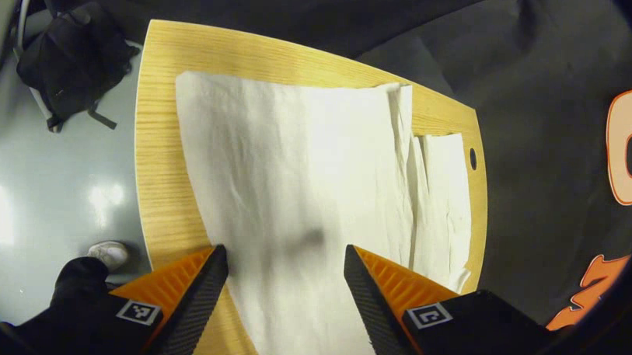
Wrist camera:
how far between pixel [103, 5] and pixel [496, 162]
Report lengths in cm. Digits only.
119.5
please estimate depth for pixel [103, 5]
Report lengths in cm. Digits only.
31.2
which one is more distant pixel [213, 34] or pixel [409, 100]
pixel [409, 100]
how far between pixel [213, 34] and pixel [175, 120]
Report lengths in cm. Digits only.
8.4
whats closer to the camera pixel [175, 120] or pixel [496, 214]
pixel [175, 120]
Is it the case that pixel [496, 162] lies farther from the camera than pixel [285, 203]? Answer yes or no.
yes
